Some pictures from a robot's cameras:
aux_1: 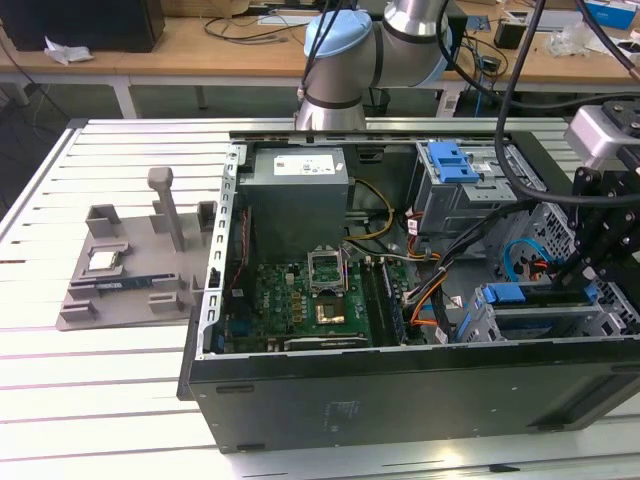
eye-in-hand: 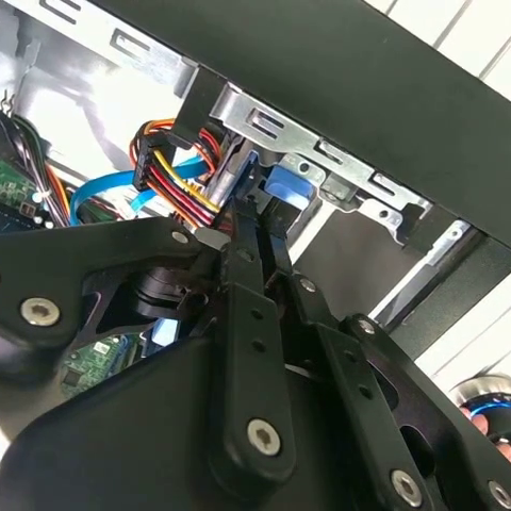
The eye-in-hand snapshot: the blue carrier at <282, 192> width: 11 mm
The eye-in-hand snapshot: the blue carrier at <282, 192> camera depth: 152 mm
